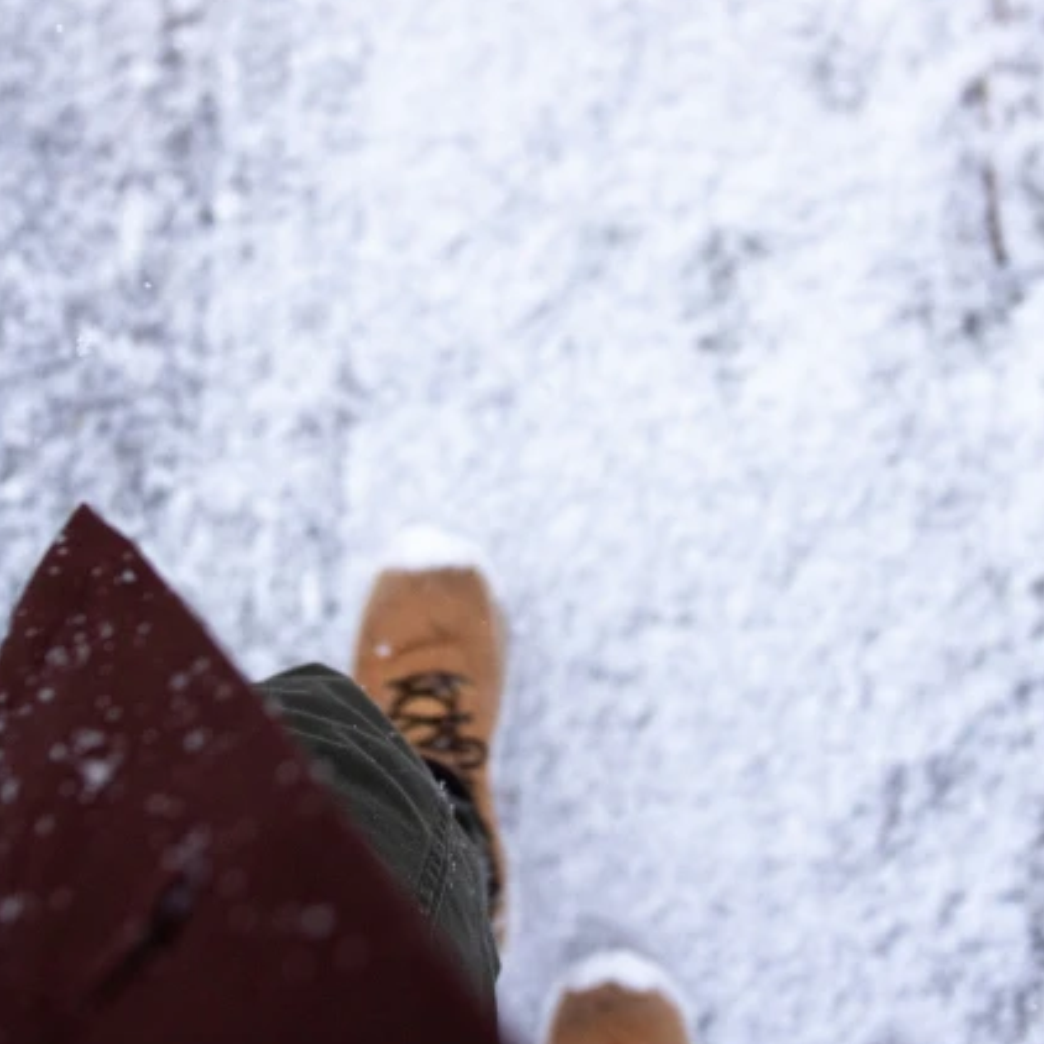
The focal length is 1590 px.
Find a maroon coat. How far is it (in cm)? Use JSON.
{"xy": [92, 919], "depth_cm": 60.9}
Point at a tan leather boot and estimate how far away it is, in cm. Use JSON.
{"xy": [441, 669], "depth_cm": 108.1}
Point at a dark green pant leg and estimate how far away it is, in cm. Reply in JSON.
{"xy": [397, 810], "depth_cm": 85.5}
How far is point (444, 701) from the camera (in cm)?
108.5
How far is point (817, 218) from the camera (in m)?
1.09
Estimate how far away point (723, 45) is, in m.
1.10
